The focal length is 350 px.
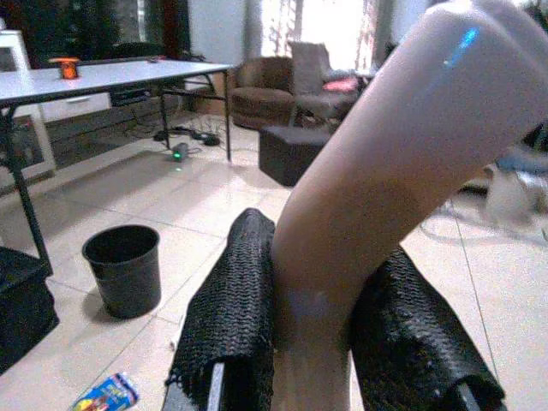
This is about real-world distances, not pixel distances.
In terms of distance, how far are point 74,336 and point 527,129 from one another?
1246mm

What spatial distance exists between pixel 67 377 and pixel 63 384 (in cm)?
2.2

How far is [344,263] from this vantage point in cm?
6.3

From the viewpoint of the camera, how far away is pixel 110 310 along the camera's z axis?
1117mm

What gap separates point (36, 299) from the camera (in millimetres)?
1011

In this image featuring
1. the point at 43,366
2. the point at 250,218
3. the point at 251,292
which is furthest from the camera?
the point at 43,366

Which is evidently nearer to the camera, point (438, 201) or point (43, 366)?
point (438, 201)

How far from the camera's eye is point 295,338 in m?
0.07

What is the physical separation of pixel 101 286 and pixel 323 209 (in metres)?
1.17

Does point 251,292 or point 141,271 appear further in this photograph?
point 141,271

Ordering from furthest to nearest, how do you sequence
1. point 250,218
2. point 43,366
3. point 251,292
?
point 43,366 → point 250,218 → point 251,292

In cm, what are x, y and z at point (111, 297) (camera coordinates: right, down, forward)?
(-49.9, 29.7, 107.3)

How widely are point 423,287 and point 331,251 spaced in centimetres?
1.8

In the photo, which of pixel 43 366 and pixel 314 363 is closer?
pixel 314 363

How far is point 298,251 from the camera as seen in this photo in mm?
66

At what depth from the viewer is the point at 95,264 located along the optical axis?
1008 mm

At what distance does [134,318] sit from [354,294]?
3.920ft

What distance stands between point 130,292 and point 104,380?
24.5 centimetres

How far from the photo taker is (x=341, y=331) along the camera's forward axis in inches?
2.83

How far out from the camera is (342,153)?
0.06 m

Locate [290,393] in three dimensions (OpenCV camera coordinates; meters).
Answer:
(0.004, 0.045, 0.081)

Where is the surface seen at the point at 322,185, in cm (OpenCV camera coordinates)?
(0.9, -0.3, 6.2)

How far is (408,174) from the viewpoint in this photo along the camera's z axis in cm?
5.7
